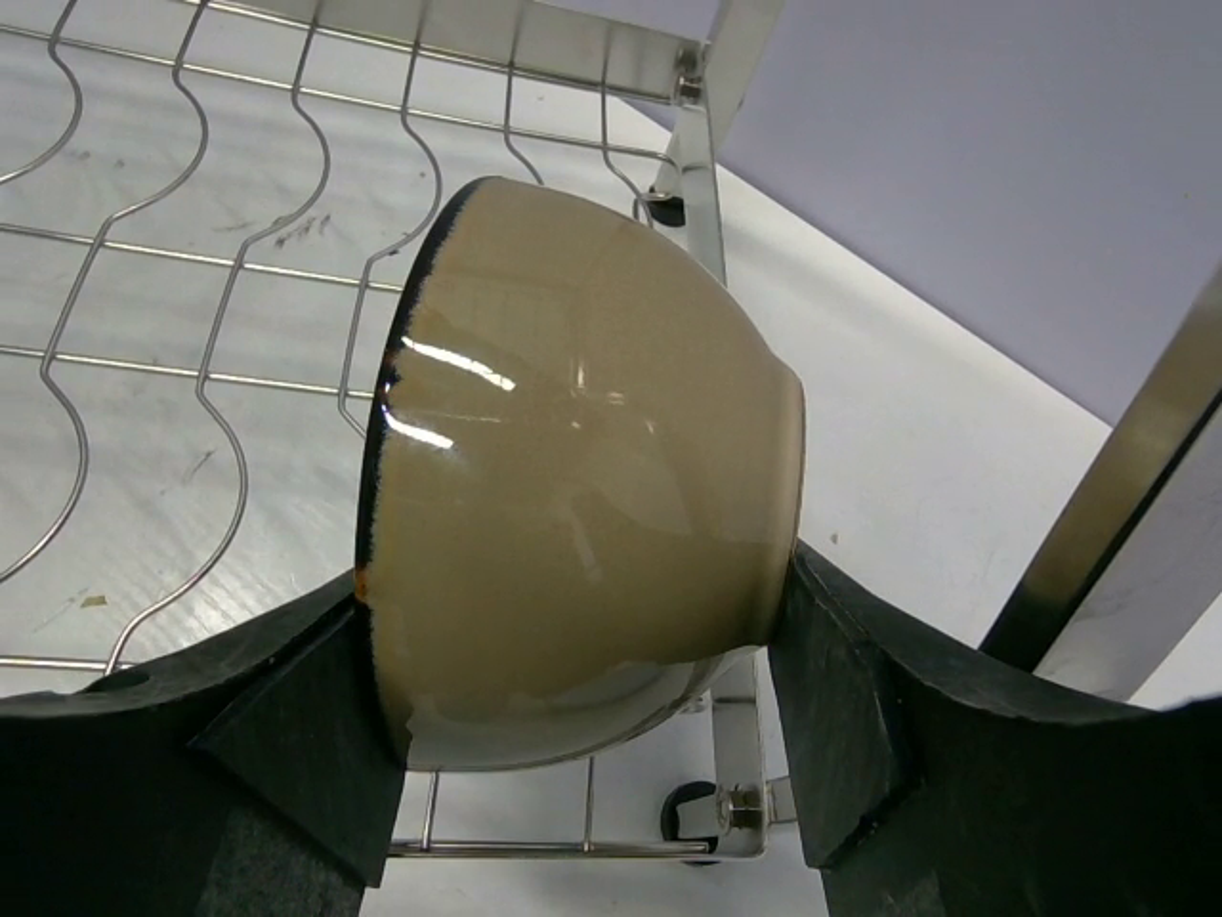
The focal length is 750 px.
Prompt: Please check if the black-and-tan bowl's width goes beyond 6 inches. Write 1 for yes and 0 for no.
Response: 0

